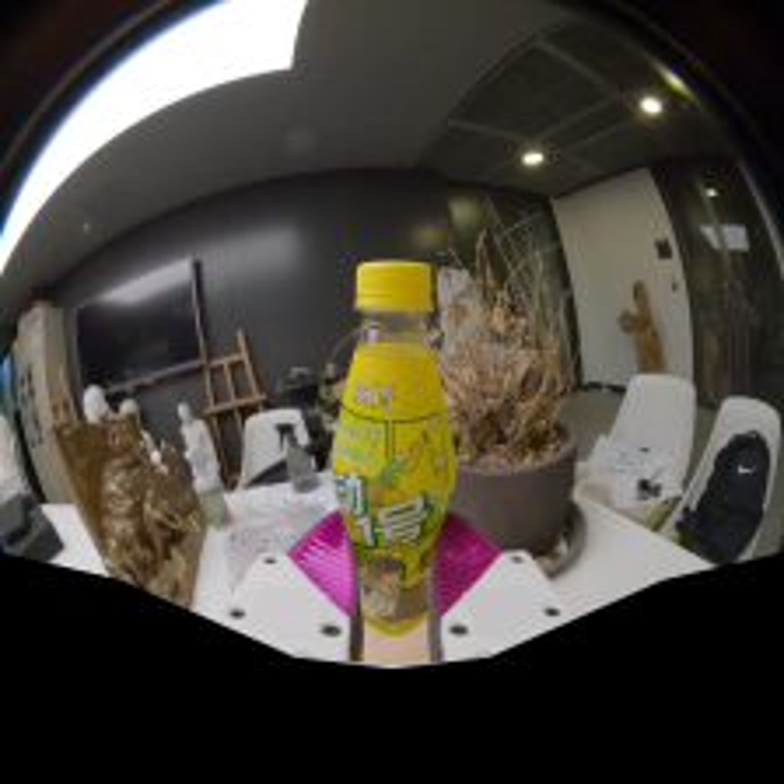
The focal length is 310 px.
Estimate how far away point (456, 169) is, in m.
2.450
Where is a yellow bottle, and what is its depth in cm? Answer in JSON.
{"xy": [393, 453], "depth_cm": 9.9}
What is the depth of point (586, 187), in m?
2.552
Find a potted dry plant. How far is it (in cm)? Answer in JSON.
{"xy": [509, 355], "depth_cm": 45.0}
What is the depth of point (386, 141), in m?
1.839
